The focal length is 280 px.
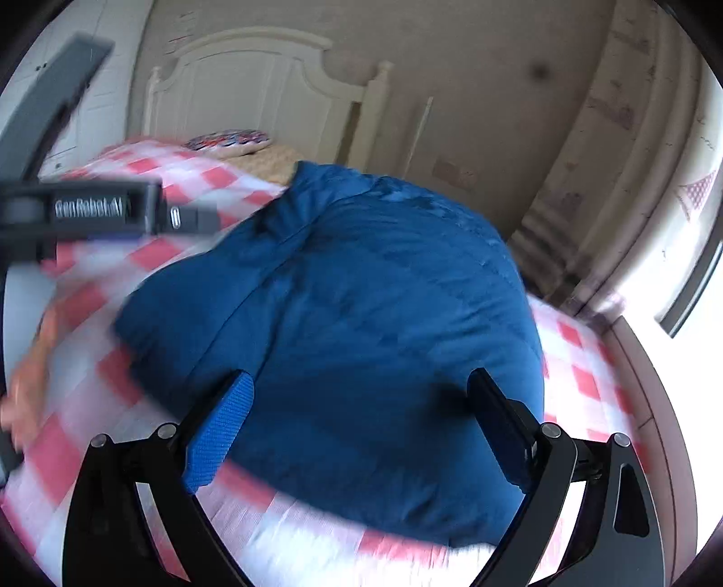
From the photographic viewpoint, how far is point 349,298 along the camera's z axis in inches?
4.94

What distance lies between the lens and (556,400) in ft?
0.77

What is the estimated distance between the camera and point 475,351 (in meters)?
0.12

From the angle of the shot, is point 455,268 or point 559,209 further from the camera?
point 559,209

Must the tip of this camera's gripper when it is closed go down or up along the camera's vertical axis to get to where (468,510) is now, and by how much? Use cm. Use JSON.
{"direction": "down", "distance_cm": 4.8}

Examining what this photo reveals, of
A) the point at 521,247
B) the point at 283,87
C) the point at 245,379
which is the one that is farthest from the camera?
the point at 283,87

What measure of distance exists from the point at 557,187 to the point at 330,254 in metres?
0.80

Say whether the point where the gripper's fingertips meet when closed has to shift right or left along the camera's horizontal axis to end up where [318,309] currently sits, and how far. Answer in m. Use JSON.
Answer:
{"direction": "left", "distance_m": 0.021}

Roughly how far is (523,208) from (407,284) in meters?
1.04

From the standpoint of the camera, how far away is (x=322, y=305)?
4.83 inches

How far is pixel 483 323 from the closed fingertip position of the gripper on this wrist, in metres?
0.06

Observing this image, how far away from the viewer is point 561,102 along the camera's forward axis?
24.85 inches

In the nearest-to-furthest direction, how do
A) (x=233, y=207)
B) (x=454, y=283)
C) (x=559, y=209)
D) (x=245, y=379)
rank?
(x=245, y=379) → (x=454, y=283) → (x=233, y=207) → (x=559, y=209)

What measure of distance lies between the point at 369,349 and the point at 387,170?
1.02 metres

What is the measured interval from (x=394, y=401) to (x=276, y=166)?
97.5 centimetres

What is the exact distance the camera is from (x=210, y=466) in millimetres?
64

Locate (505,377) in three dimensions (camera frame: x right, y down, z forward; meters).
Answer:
(0.066, 0.038, 0.115)

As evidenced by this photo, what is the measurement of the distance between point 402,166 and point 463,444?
1048 millimetres

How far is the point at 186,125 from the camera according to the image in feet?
3.43

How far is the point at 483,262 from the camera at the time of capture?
0.572ft

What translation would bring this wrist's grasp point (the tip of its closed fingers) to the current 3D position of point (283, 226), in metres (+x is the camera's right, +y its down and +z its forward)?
(-0.051, -0.079, 0.033)

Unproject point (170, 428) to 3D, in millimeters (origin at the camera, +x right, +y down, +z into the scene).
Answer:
(-59, 40, 62)

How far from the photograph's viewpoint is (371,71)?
79.3cm

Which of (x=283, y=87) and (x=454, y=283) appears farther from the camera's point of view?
(x=283, y=87)

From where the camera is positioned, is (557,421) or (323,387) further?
(557,421)

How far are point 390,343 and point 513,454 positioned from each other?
6.8 cm

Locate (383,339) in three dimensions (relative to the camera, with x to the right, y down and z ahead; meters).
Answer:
(0.008, 0.018, 0.118)
